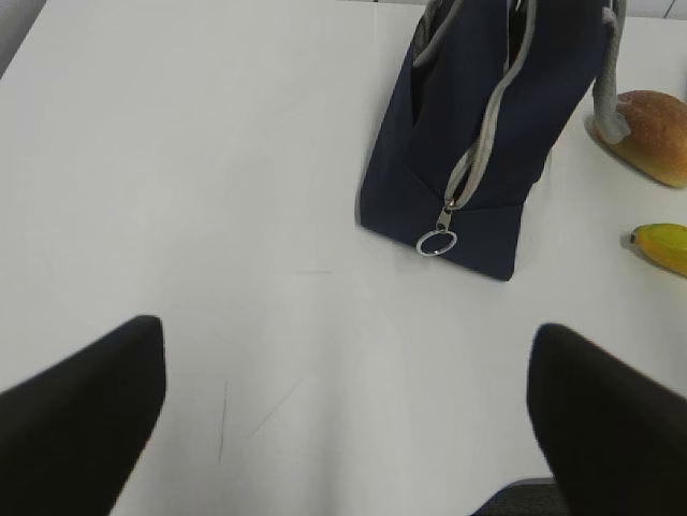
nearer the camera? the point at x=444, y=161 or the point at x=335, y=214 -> point at x=444, y=161
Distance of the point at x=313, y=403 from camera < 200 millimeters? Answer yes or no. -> no
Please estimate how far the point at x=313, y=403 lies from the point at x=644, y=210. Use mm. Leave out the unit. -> 349
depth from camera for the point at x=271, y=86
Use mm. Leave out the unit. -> 563
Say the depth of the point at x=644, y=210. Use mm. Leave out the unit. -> 484
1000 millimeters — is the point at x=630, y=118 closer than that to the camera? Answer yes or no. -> yes
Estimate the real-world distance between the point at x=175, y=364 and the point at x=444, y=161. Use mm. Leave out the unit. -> 232
